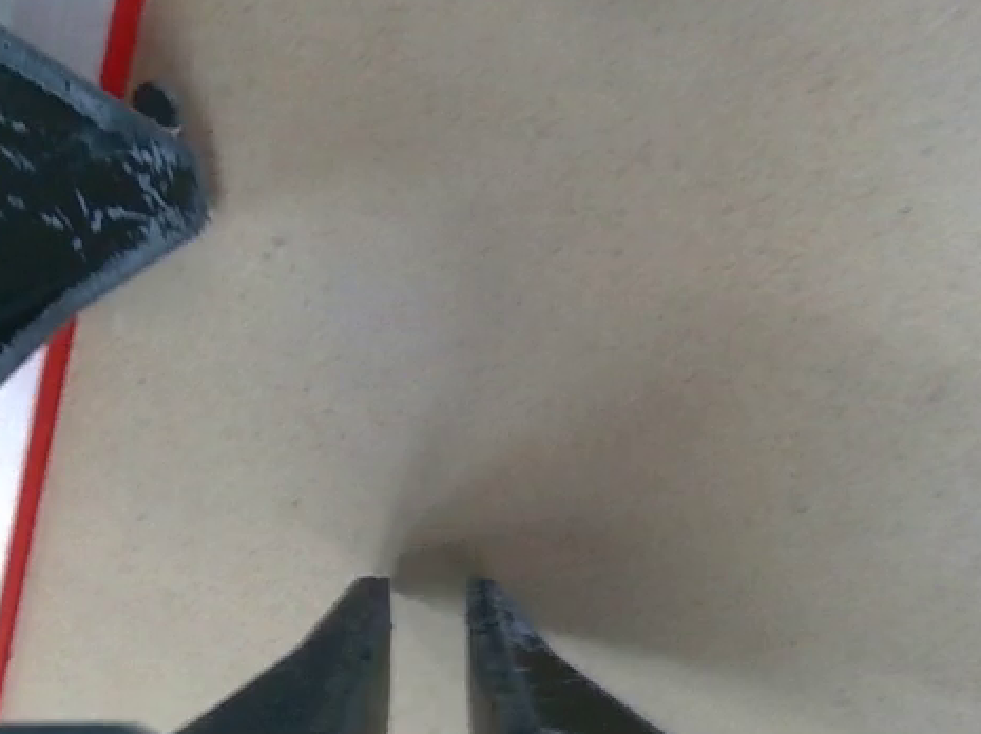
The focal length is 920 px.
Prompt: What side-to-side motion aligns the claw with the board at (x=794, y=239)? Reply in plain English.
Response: The horizontal offset in the image from the tool tip to the board at (x=794, y=239) is 4.6 cm to the right.

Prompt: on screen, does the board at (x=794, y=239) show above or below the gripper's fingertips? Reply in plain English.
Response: In the photo, the board at (x=794, y=239) is above the gripper's fingertips.

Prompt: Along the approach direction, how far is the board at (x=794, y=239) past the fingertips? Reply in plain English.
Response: The board at (x=794, y=239) lies ahead of the gripper tips, along the gripper axis, by 1.4 cm.

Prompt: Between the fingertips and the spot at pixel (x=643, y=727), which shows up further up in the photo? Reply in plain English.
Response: The fingertips are further up in the photo.

